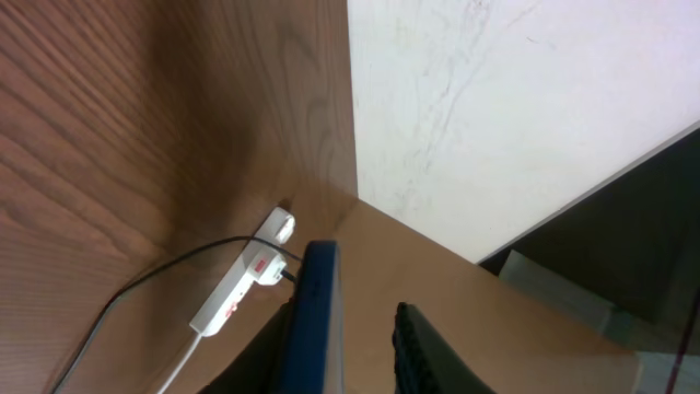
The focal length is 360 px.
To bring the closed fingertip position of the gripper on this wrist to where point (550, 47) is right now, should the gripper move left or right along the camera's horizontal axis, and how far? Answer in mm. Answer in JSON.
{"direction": "right", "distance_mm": 179}

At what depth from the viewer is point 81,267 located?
0.885 feet

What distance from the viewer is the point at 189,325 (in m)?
0.49

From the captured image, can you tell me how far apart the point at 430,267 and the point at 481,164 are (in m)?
0.44

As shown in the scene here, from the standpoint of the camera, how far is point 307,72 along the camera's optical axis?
0.42 m

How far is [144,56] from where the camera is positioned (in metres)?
0.23

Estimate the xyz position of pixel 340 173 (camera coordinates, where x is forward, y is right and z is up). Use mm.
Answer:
(749, -25, 50)

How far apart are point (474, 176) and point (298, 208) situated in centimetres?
30.4

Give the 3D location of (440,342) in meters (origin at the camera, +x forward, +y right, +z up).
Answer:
(0.072, 0.018, -0.029)

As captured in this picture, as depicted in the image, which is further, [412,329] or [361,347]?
[361,347]

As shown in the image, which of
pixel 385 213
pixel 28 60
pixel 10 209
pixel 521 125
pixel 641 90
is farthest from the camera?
pixel 385 213

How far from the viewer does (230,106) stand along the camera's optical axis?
0.33 metres

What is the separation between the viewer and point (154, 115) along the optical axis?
0.26 meters

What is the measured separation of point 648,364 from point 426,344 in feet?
3.48

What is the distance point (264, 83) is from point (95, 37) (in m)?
0.17

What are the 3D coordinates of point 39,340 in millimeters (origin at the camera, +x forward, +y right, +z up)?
(272, -242, -111)

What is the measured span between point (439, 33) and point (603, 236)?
0.52m

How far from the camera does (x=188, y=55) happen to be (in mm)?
256

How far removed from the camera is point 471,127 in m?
0.47

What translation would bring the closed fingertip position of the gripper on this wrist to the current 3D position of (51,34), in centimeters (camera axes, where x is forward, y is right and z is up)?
(8.2, -15.0, 11.6)

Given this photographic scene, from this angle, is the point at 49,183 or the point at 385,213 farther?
the point at 385,213

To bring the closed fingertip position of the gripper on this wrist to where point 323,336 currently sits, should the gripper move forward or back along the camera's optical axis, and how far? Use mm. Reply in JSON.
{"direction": "back", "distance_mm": 29}

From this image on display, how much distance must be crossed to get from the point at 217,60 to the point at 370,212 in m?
0.74

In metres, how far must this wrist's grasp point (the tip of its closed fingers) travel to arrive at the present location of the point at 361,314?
0.82

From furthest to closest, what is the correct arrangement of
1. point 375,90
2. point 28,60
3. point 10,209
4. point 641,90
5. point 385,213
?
point 385,213 > point 375,90 > point 641,90 > point 10,209 > point 28,60

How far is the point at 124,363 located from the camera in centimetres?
39.3

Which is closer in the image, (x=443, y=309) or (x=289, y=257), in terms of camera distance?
(x=289, y=257)
